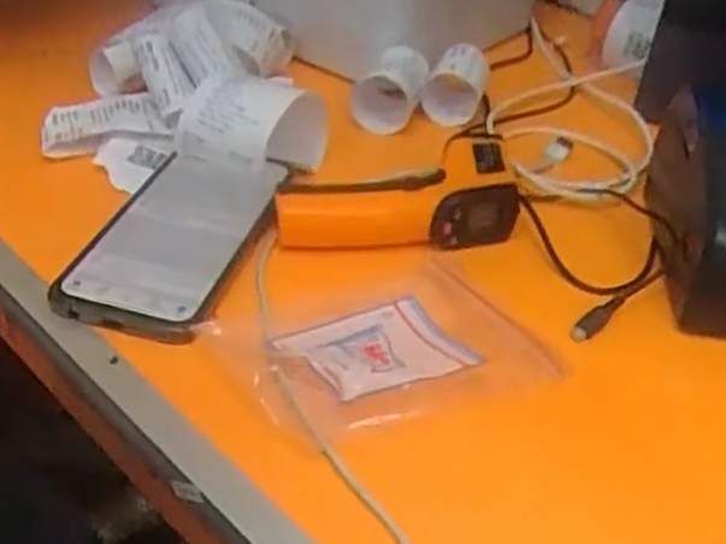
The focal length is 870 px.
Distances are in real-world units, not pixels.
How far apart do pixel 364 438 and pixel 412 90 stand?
1.096ft

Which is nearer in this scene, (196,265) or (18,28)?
(196,265)

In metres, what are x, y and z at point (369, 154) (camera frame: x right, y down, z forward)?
(0.004, -0.085, 0.630)

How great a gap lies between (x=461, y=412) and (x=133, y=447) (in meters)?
0.151

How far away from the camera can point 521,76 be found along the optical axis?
74.3cm

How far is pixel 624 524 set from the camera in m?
0.419

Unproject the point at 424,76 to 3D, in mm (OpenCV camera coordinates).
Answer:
(46, -146, 653)

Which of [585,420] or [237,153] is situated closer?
[585,420]

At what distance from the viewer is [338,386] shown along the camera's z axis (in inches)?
15.05

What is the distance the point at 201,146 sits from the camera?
0.540 metres

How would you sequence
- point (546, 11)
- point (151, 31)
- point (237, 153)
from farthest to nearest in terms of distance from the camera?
point (546, 11)
point (151, 31)
point (237, 153)

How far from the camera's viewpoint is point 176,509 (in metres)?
0.382

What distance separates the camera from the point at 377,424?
38.2 centimetres

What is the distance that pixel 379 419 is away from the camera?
0.382 metres

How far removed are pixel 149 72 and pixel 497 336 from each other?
33.8 centimetres

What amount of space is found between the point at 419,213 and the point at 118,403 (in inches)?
7.83

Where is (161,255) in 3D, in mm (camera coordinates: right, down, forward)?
(-107, -9, 459)

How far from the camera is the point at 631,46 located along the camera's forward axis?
0.682 m

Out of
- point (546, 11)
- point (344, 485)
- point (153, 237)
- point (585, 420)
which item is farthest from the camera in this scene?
point (546, 11)

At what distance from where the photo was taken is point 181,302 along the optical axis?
1.416ft

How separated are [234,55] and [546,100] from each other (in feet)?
0.778

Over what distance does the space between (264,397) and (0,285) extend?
0.171 m

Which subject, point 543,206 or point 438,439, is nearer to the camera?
point 438,439
